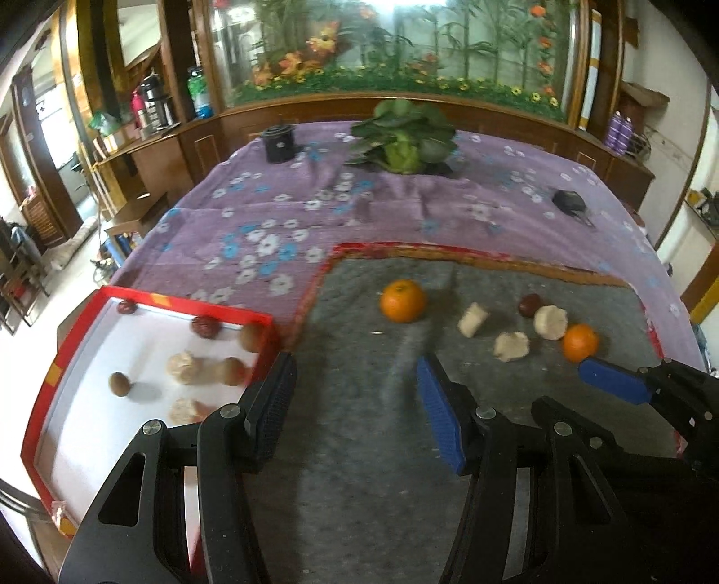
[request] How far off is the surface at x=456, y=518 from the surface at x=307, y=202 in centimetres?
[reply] 36.3 centimeters
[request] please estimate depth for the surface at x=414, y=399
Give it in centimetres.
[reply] 17.5 centimeters
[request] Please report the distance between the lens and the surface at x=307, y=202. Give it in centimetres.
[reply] 34.4 centimeters
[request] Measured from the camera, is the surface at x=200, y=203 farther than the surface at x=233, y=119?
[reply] nope
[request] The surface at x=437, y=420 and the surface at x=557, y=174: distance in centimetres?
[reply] 58.4 centimeters
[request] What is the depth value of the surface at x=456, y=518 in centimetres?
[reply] 11.9 centimeters
